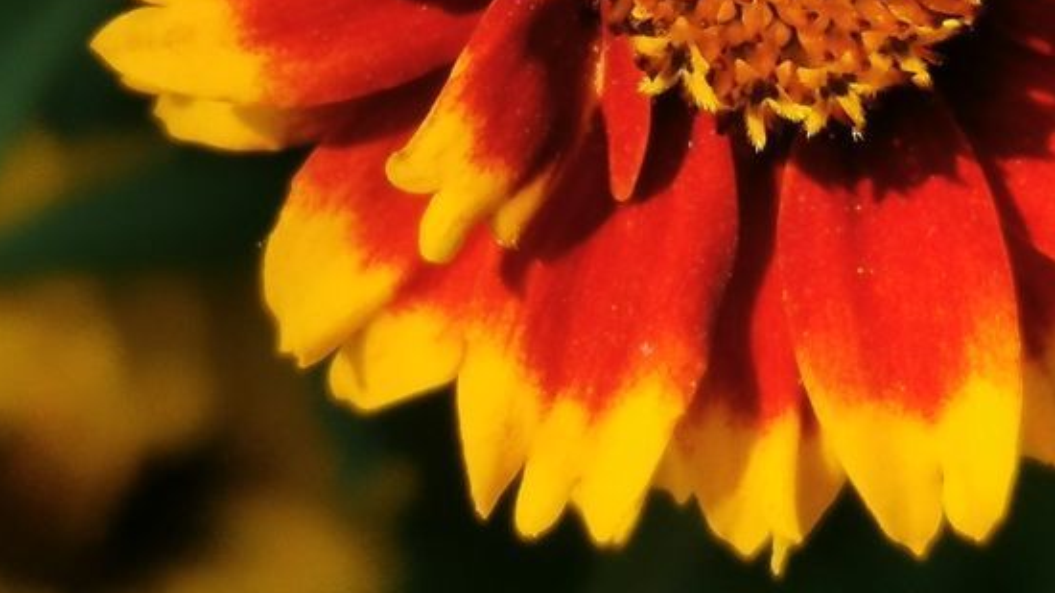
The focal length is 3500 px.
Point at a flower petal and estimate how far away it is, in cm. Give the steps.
Pixel: (906, 319)
Endpoints: (871, 129), (935, 536)
Span in pixels = sqrt((935 - 871)^2 + (536 - 129)^2) = 412 px
Physical span ≈ 1.4 cm
Depth = focal length * physical span / span in pixels = 3500 * 1.4 / 412 = 11.9 cm
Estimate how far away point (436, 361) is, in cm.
12.3
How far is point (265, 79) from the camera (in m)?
0.121
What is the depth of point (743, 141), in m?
0.129
